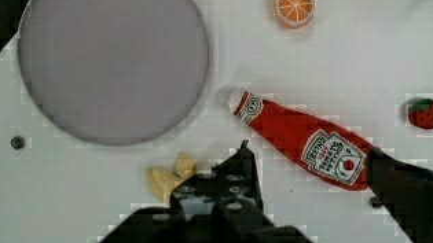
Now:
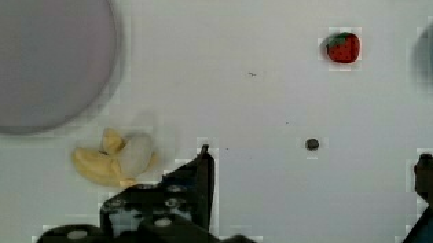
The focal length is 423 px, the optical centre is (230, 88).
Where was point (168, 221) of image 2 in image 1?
on the gripper
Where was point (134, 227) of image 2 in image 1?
on the gripper
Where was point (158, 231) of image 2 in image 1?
on the gripper
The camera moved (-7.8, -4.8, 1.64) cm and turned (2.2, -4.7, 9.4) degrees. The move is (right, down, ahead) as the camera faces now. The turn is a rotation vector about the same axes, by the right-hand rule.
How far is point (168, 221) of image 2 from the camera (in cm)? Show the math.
In image 1: it moves with the camera, so can't triangulate
Depth by eye ≈ 10.2 cm
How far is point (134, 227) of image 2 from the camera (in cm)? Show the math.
In image 1: it moves with the camera, so can't triangulate
Depth by eye ≈ 10.4 cm
